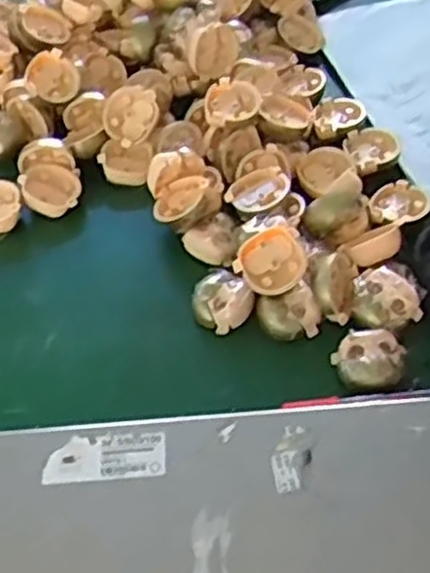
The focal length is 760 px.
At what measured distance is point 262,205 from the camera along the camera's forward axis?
610 mm

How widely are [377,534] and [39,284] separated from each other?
0.330 meters

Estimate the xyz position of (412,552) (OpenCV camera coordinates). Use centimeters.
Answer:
(11.5, 15.4, 43.7)

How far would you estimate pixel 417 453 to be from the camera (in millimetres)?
474

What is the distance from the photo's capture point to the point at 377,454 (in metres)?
0.475

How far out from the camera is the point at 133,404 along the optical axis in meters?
0.553

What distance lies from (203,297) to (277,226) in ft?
0.252

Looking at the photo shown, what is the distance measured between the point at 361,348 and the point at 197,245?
16.0 cm

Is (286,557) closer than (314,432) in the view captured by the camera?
Yes

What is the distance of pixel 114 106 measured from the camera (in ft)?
2.226

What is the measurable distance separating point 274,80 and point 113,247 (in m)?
0.209

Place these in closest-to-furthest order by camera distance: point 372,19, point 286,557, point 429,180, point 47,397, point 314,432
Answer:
point 286,557 < point 314,432 < point 47,397 < point 429,180 < point 372,19

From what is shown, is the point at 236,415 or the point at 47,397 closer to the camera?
the point at 236,415

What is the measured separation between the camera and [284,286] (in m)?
0.555

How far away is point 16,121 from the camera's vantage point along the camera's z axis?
0.706 meters

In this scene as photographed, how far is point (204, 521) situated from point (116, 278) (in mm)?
229

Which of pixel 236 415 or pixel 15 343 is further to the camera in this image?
pixel 15 343

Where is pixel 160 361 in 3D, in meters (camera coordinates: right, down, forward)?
(-0.041, 0.057, 0.571)

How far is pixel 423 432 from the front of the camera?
0.482 metres

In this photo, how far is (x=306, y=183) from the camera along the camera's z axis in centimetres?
65.0

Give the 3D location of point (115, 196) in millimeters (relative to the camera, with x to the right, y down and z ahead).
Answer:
(-87, -79, 672)

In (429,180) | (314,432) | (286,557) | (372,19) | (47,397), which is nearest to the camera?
(286,557)

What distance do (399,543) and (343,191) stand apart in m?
0.271
